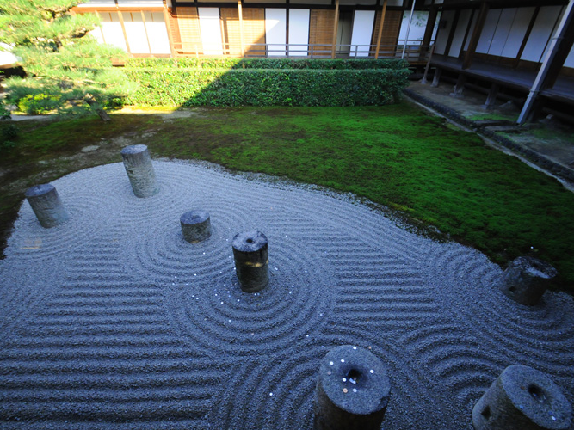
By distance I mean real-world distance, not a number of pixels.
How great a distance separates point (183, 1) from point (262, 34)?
14.5ft

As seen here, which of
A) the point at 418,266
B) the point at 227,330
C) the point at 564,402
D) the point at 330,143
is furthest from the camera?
the point at 330,143

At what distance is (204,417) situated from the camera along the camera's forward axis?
3.14 meters

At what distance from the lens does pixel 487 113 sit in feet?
38.4

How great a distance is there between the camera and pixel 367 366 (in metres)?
2.89

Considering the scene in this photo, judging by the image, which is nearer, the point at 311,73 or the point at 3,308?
the point at 3,308

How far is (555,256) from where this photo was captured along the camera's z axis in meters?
5.20

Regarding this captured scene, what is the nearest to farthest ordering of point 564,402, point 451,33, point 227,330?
1. point 564,402
2. point 227,330
3. point 451,33

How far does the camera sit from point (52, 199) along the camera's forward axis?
594 centimetres

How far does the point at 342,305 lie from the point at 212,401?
7.10 feet

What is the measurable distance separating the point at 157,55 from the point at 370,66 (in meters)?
11.3

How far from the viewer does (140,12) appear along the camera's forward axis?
14844 mm

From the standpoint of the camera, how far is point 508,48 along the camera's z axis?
46.2 feet

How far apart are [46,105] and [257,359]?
10165mm

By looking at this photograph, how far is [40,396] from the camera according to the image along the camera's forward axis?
10.9 ft

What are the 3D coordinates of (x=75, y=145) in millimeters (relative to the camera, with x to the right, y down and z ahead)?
(-7126, -2330, 9775)

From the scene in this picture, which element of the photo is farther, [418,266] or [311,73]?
[311,73]

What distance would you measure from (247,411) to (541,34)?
57.4ft

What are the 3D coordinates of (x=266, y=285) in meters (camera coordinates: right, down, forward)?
(-0.34, 1.16, 4.77)

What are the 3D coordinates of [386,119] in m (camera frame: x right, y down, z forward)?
(4.12, -3.96, 12.10)

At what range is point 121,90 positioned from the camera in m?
10.4

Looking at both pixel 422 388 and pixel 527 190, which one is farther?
pixel 527 190

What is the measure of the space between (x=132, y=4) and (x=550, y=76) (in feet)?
57.9
